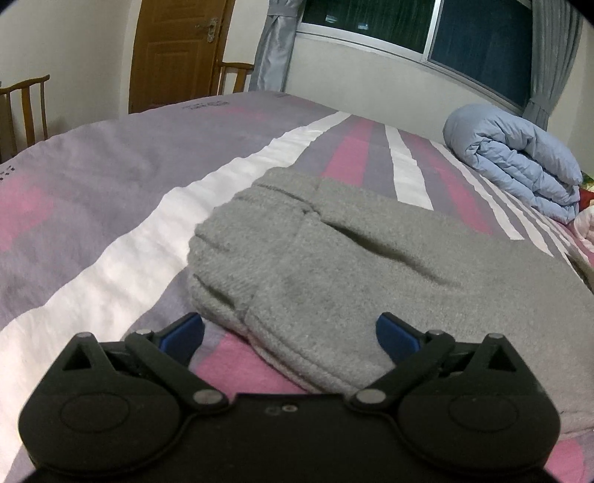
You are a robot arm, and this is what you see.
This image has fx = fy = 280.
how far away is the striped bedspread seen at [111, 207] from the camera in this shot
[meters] 0.19 meters
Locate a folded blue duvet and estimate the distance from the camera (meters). [520, 163], 0.62 meters
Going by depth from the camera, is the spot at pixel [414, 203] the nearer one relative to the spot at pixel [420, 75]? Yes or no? Yes
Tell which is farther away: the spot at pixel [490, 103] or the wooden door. The wooden door
